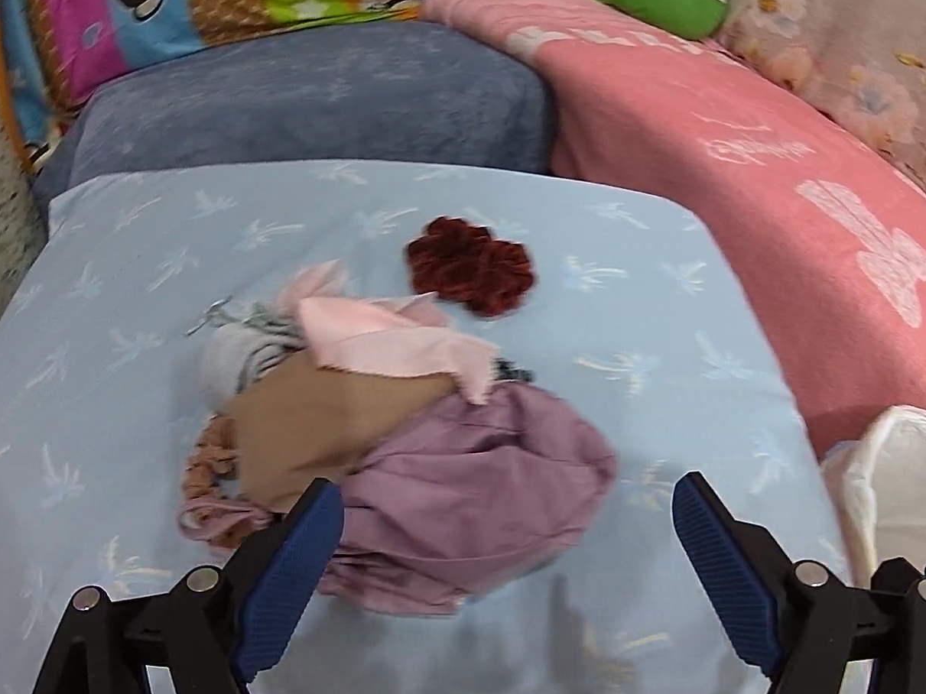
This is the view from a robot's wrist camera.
### Camera-to-blue-grey cushion range?
(A) 1038 millimetres
(B) 501 millimetres
B

### How far is the light blue sheet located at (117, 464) from me, looking through this camera?
(A) 463 millimetres
(B) 299 millimetres
(C) 193 millimetres
C

### depth of the dark red scrunchie
(A) 103 millimetres
(B) 175 millimetres
(C) 60 millimetres
(D) 297 millimetres
D

### What is the true length of the dark red scrunchie, not its size in pixels?
(A) 88 millimetres
(B) 57 millimetres
A

